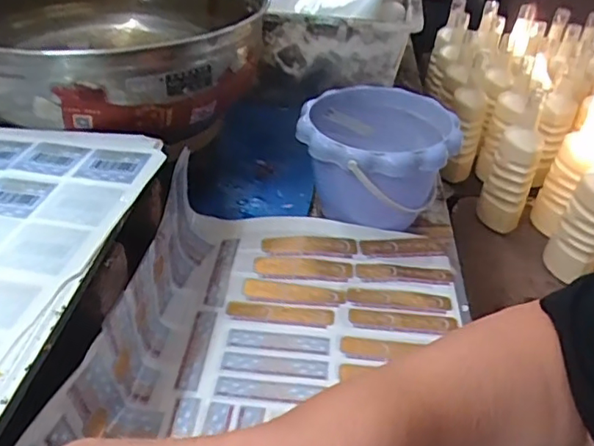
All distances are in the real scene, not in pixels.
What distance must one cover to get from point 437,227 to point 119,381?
0.362 m

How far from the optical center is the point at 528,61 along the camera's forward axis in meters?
1.181

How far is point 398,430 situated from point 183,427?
0.761ft

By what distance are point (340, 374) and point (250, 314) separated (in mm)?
95

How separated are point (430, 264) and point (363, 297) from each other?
0.274ft

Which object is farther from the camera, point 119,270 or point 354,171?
point 354,171

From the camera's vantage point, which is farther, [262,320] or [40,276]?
[262,320]

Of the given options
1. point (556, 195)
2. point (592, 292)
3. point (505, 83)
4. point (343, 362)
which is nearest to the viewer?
point (592, 292)

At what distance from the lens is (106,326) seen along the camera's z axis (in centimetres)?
36.5

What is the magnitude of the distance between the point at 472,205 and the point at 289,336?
0.764 metres

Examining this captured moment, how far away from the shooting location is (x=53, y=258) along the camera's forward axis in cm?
34.2

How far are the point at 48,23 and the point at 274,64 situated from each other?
0.937ft

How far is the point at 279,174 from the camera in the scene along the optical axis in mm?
686

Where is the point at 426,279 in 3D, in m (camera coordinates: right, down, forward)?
(0.122, 0.053, 0.533)

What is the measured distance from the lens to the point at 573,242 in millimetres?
923

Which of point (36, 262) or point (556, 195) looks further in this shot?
point (556, 195)

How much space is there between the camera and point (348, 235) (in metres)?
0.559

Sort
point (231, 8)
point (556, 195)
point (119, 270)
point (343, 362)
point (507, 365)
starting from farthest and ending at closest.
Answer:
point (556, 195) → point (231, 8) → point (343, 362) → point (119, 270) → point (507, 365)

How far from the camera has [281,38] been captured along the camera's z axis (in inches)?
28.82

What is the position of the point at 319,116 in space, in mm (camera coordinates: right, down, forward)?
(22, -108, 574)

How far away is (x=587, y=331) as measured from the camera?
0.992ft

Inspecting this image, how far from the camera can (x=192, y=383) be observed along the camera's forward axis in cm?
43.0

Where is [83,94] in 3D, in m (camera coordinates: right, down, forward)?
(-0.169, -0.102, 0.446)
